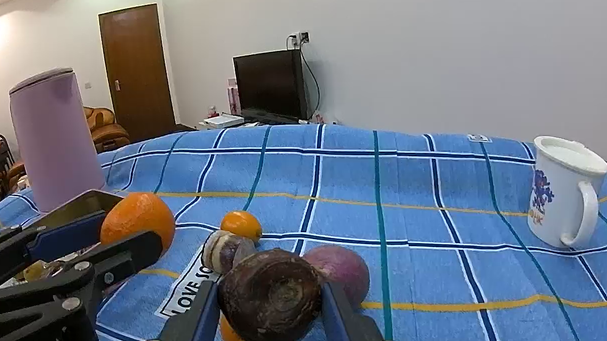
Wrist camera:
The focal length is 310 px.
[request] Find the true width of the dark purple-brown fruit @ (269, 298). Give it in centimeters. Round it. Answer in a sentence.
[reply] To grasp the dark purple-brown fruit @ (269, 298), the gripper must open about 4 cm.
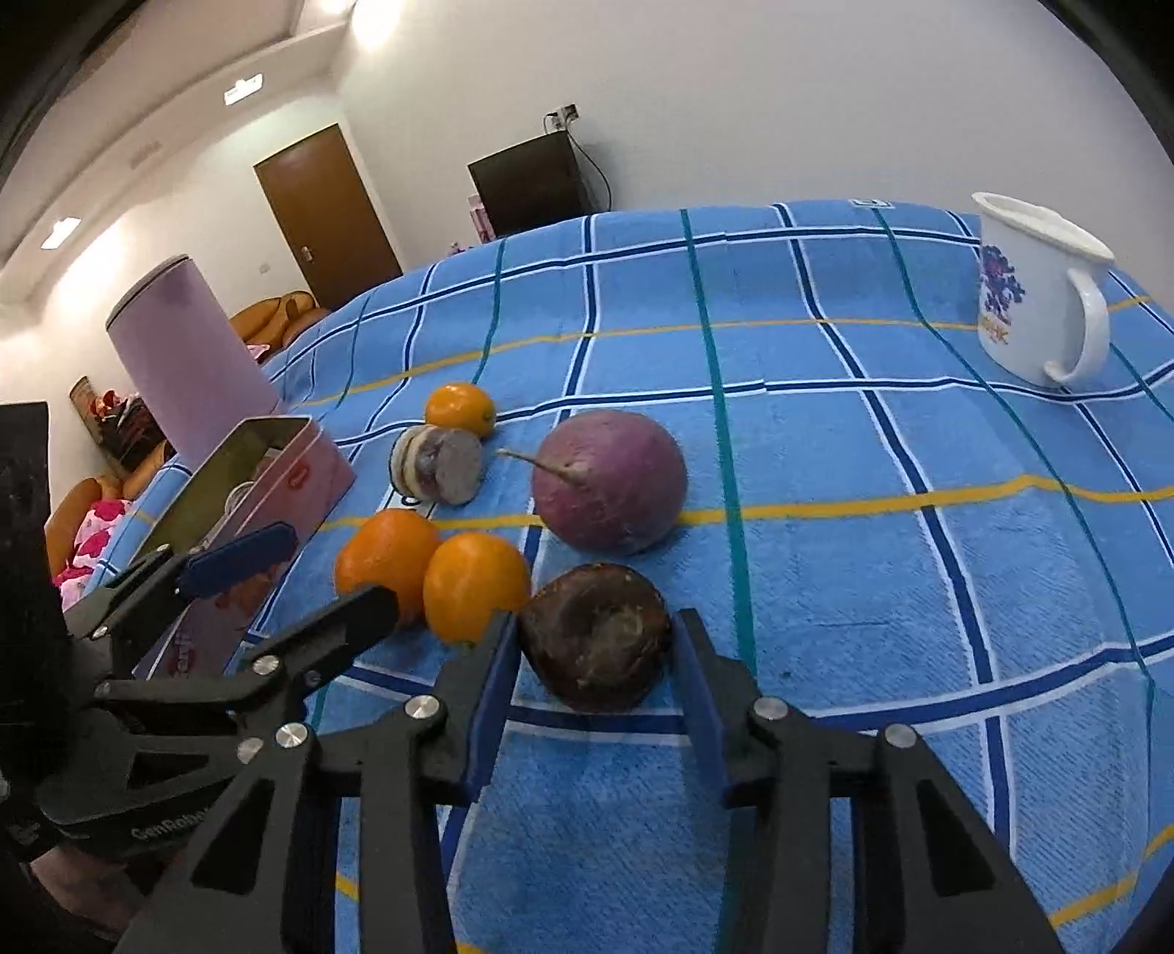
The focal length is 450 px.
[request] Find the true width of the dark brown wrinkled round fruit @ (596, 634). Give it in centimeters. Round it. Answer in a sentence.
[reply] To grasp the dark brown wrinkled round fruit @ (596, 634), the gripper must open about 4 cm.
